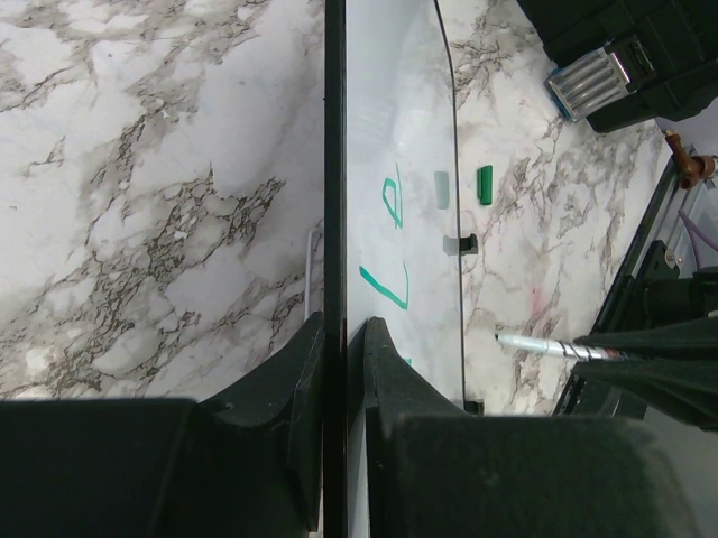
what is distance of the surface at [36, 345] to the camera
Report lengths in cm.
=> Around 25.7 centimetres
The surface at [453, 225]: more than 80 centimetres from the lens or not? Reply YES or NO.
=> NO
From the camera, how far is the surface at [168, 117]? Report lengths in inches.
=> Around 12.1 inches
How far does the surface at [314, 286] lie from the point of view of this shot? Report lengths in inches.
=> Around 13.9 inches
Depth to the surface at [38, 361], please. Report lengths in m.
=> Around 0.257 metres
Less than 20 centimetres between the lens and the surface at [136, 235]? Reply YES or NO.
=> NO
